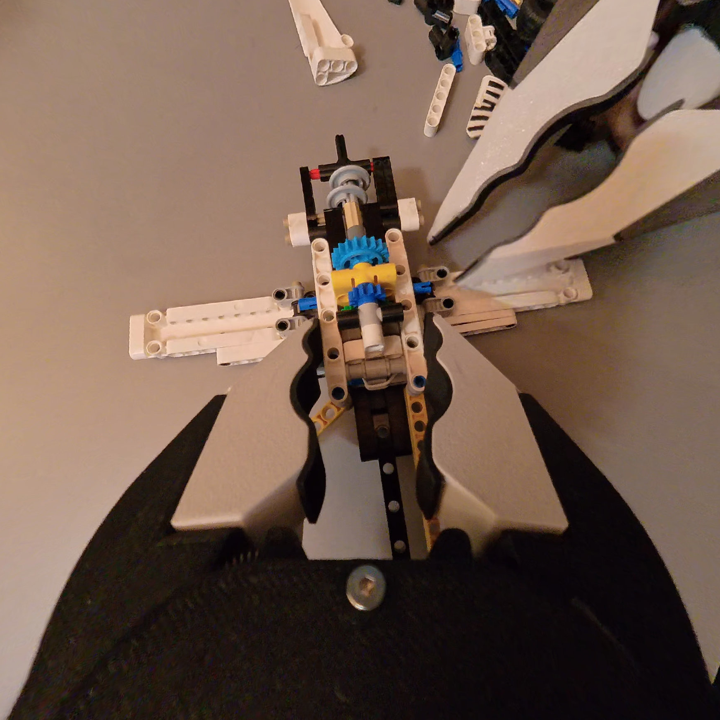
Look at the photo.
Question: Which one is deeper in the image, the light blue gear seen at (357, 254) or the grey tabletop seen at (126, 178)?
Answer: The grey tabletop is deeper.

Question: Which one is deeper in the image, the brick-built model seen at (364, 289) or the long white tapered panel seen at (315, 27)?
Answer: The long white tapered panel is deeper.

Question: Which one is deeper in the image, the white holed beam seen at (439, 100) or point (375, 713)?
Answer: The white holed beam seen at (439, 100) is deeper.

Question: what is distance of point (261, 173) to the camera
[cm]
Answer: Estimated at 19cm.

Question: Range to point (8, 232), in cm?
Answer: It's about 19cm away.

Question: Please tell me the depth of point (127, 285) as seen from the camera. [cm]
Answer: About 18cm from the camera.

